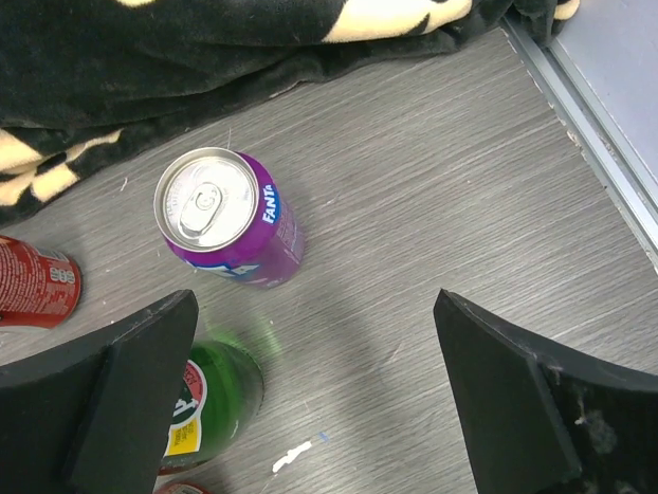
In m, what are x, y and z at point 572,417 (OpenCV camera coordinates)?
(0.041, 0.029, 0.070)

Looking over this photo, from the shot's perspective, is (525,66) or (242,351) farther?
(525,66)

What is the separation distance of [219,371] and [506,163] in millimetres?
245

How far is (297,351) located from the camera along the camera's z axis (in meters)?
0.29

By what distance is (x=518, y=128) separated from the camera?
1.028ft

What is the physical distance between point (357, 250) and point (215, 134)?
0.15 meters

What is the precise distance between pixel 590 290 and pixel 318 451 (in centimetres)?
21.5

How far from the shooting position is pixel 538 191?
0.30m

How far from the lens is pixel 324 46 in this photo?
0.32 m

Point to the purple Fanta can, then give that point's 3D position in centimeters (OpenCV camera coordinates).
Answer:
(229, 220), at (-4.9, -1.3, 20.1)

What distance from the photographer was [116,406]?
93 mm

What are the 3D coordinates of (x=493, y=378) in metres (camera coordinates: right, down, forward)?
(0.040, 0.032, 0.101)

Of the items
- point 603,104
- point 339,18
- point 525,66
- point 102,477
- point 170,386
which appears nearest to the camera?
point 102,477

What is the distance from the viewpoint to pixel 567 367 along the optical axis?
80 millimetres

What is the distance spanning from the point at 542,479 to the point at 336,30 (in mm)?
271

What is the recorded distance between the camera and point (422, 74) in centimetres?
32.9

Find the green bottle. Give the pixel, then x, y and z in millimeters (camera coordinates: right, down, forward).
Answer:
(215, 400), at (-56, 75, 201)

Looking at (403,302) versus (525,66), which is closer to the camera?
(403,302)

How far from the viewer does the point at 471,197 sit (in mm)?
306
